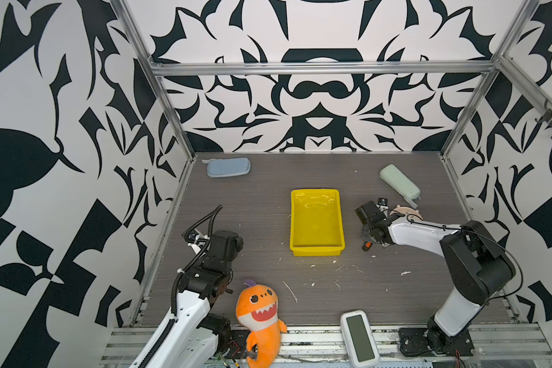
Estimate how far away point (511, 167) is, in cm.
88.3
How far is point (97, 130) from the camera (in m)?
0.73
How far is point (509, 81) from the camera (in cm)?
85.8
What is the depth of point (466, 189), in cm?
113.7
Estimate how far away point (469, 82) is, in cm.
101.6
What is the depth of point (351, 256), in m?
0.93
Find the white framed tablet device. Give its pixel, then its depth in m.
(360, 343), 0.714 m
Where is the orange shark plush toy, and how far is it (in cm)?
(256, 307), 73.4 cm
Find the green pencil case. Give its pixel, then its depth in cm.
(406, 188), 108.5 cm
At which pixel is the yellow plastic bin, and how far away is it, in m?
(316, 228), 1.004 m
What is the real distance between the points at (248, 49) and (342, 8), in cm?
33.5
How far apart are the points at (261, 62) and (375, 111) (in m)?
0.49
